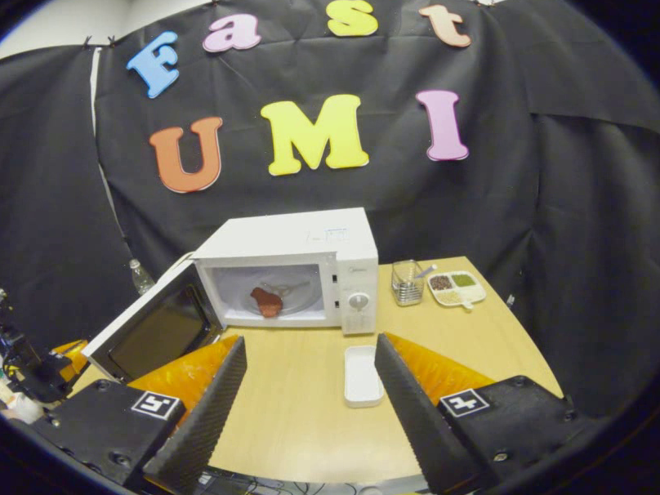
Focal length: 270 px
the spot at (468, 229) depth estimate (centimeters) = 96
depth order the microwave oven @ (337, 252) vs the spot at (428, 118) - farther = spot at (428, 118)
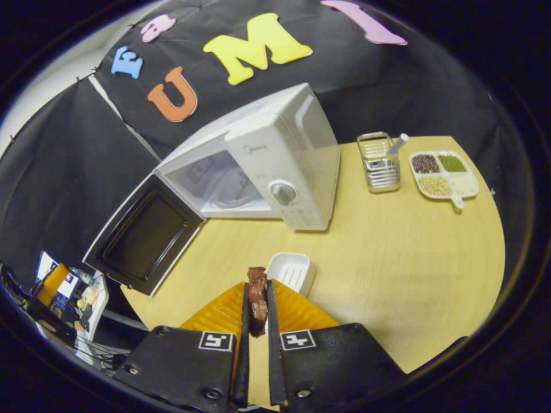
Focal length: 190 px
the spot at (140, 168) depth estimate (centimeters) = 85
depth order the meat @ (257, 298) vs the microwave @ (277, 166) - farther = microwave
